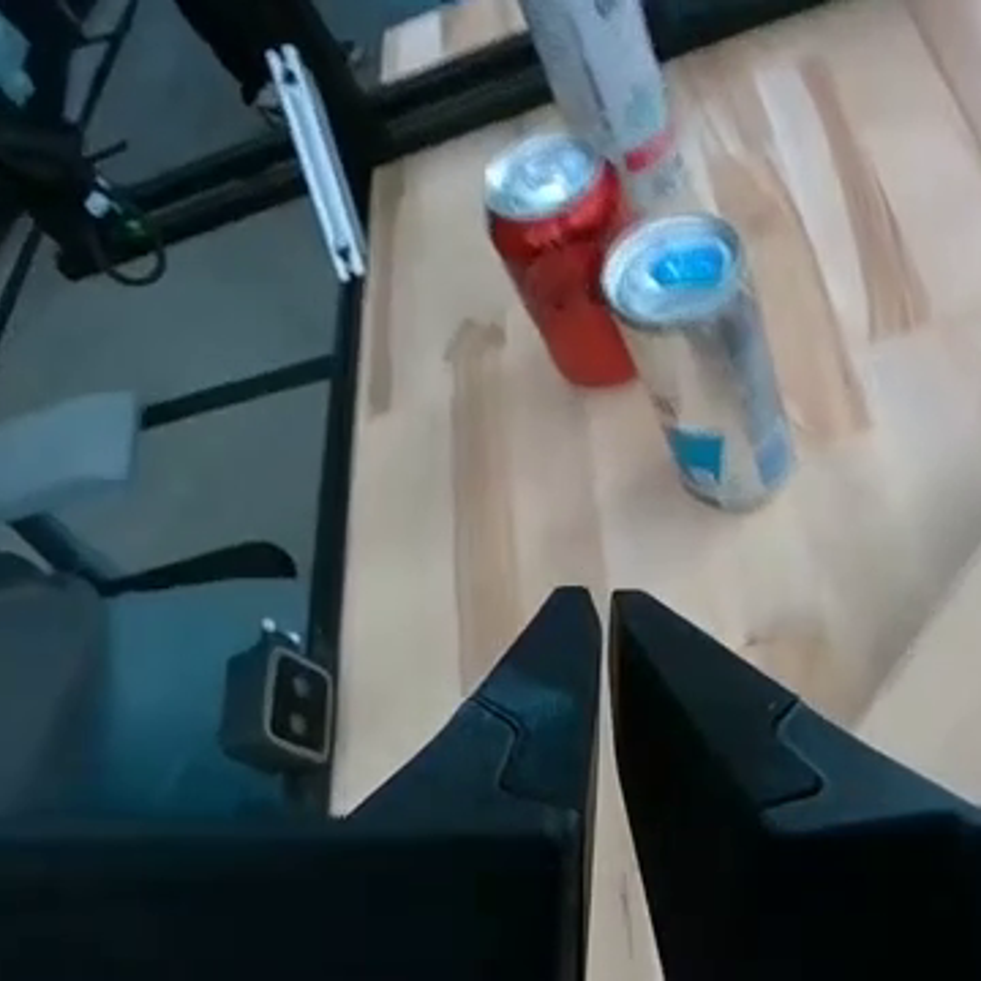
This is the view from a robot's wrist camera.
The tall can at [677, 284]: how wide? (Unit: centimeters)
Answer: ~5 centimeters
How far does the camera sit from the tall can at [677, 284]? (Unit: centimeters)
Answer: ~32 centimeters
